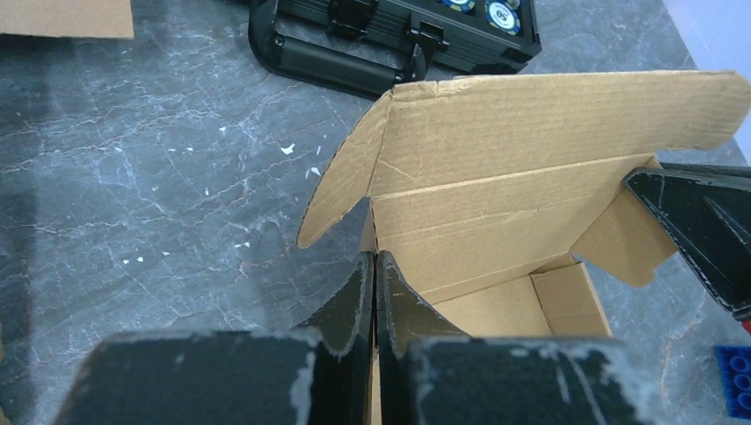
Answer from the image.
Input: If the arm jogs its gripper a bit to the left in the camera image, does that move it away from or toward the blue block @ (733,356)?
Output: away from
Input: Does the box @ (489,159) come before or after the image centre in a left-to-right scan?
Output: after
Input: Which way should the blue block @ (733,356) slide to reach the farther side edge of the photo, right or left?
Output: left
